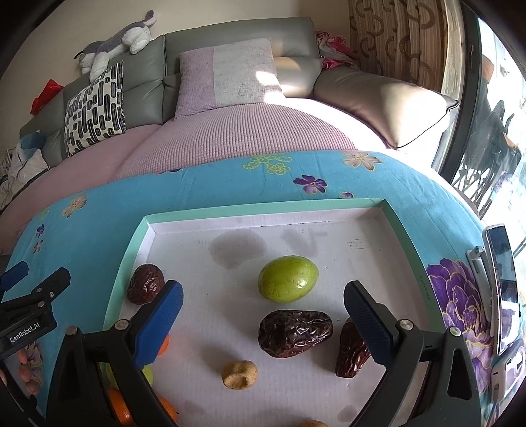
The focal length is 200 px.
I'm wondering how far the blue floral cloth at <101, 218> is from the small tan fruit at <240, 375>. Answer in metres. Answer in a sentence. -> Taking depth into account, the small tan fruit at <240, 375> and the blue floral cloth at <101, 218> are 0.332 m apart.
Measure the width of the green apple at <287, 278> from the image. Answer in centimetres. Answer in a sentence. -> For the green apple at <287, 278>, the width is 4.7 cm.
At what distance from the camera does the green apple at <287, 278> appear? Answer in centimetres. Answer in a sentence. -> From the viewpoint of this photo, the green apple at <287, 278> is 14.9 cm away.
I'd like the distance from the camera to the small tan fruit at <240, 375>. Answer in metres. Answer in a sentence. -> The small tan fruit at <240, 375> sits 0.109 m from the camera.
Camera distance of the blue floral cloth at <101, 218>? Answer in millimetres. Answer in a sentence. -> In this image, the depth of the blue floral cloth at <101, 218> is roughly 270 mm.
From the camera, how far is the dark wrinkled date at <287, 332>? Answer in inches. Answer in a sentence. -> Seen from the camera, the dark wrinkled date at <287, 332> lies at a depth of 4.7 in.
